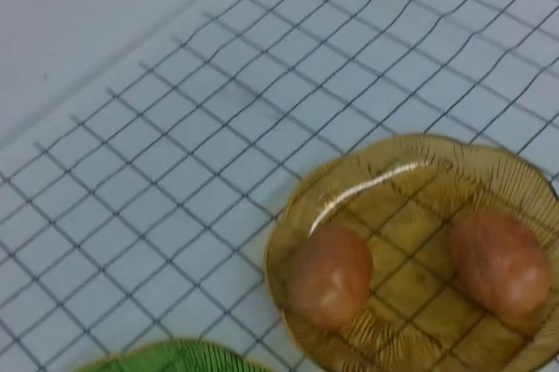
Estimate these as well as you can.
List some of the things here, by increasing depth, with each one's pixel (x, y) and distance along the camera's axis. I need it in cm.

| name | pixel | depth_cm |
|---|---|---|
| brown potato | [501, 262] | 54.2 |
| brown potato | [332, 270] | 54.8 |

